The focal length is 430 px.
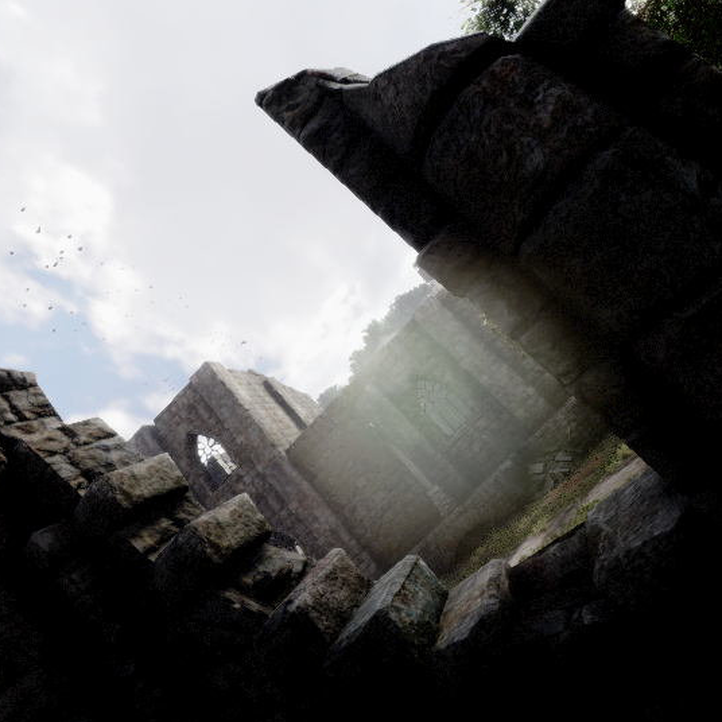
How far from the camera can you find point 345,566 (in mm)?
3636

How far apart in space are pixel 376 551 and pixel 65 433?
16.5 meters

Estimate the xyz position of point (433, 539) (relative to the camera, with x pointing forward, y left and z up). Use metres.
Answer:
(16.34, -2.77, -6.82)

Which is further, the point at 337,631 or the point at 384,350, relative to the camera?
the point at 384,350

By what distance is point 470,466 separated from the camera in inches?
715

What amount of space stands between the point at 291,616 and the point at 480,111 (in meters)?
3.27

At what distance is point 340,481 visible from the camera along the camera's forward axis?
1943 centimetres

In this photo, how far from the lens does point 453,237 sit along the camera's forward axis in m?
2.13

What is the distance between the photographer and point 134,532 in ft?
12.7

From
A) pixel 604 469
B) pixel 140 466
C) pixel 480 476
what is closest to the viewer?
pixel 140 466

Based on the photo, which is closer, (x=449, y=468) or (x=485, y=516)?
(x=485, y=516)

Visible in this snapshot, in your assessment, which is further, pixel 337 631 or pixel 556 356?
pixel 337 631

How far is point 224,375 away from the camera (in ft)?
71.5

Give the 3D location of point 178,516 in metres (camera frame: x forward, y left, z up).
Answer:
(4.19, 1.75, -1.50)

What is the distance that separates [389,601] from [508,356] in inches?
650

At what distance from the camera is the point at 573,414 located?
15509mm

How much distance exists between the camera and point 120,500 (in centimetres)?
383

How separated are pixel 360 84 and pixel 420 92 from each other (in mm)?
400

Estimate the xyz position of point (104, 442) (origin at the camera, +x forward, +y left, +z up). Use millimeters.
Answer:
(4673, 2736, -873)

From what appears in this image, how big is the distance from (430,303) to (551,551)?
1647cm

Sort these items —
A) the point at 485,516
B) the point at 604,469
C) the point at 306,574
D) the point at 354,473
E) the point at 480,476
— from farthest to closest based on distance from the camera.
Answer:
the point at 354,473, the point at 480,476, the point at 485,516, the point at 604,469, the point at 306,574

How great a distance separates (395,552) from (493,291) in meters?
18.6

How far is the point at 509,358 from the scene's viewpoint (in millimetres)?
18139
